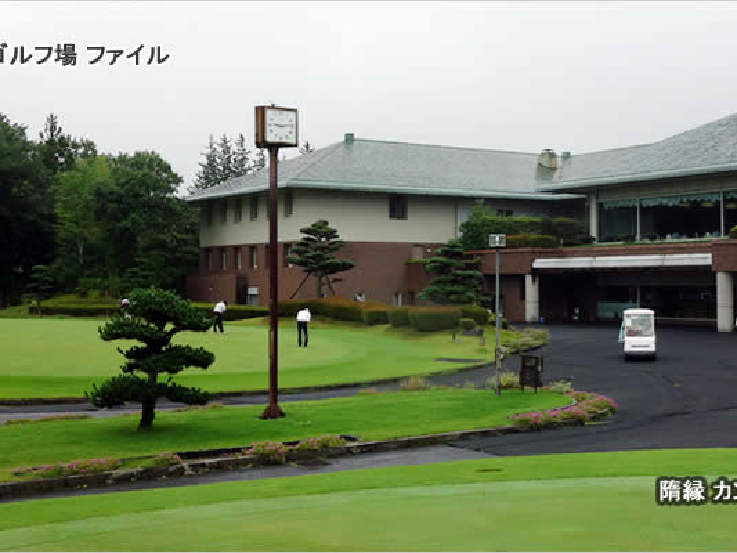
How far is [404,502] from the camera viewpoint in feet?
40.8

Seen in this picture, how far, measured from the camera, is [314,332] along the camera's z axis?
158 feet

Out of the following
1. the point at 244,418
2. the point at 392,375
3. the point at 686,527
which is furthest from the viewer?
the point at 392,375

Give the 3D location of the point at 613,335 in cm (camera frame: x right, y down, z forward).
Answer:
(1272, 306, 4743)

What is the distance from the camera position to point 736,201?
54.8m

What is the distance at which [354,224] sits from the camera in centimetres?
6188

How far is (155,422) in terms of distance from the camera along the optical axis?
71.7 ft

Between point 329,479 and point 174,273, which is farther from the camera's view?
point 174,273

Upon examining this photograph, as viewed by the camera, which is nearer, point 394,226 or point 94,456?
point 94,456

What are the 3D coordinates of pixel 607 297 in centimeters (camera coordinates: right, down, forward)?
(1629, 146, 6216)

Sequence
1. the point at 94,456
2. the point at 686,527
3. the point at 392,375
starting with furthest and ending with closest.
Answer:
the point at 392,375 → the point at 94,456 → the point at 686,527

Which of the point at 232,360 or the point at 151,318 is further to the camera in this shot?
the point at 232,360

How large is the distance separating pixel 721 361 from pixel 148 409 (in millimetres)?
21703

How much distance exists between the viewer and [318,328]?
51.1 m

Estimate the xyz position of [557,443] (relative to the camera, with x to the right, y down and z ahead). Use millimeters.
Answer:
(4007, 3531, 19399)

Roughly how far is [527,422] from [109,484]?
9.56 metres

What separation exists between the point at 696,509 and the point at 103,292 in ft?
215

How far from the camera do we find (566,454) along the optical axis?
17490 millimetres

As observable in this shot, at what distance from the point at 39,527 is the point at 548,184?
59428 millimetres

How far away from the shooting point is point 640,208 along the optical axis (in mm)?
60667

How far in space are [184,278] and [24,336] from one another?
3336 cm

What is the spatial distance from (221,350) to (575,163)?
45.6 m

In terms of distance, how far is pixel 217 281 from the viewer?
224 ft
